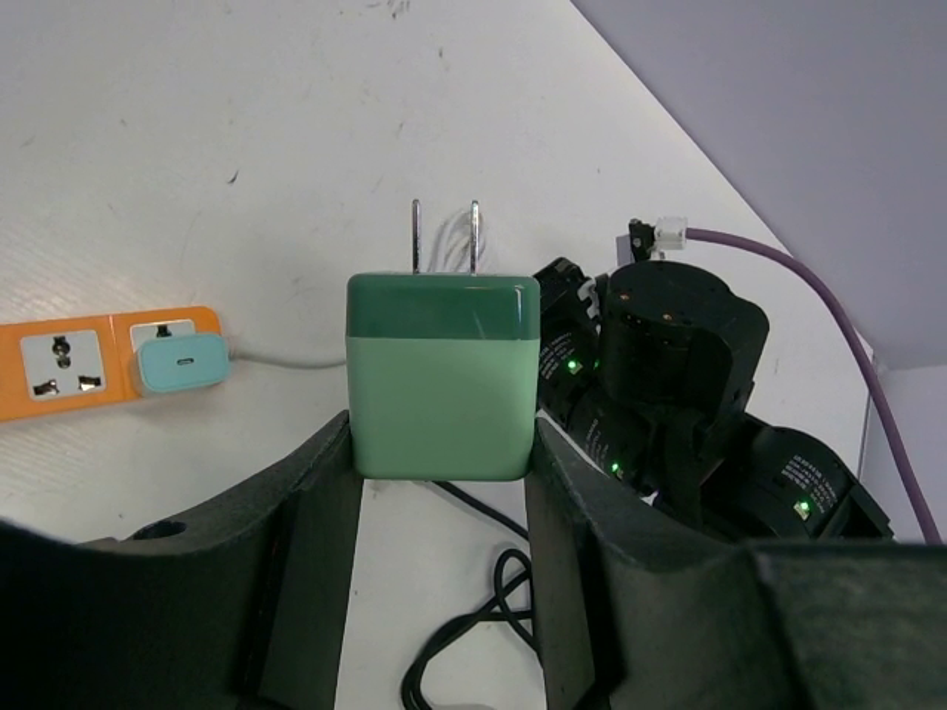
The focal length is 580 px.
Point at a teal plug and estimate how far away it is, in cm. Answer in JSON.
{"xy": [179, 363], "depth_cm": 30.0}
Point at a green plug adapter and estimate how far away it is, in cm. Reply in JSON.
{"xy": [441, 346], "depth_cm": 12.3}
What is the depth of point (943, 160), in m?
0.598
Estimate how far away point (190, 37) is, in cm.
38.6
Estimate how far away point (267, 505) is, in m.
0.086
